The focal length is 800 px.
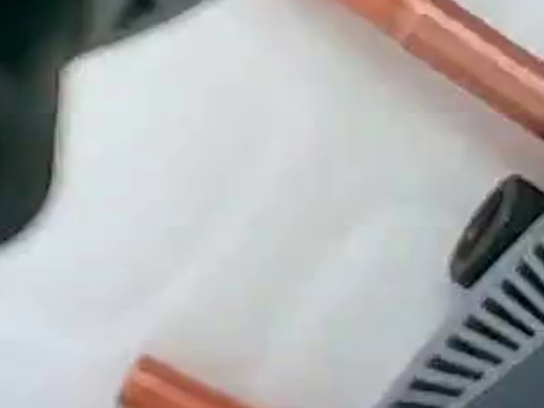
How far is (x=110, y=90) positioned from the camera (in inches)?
10.54

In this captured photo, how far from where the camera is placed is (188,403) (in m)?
0.247

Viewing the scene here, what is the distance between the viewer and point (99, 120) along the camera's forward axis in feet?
0.873

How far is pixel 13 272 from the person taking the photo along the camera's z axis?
25.5 cm
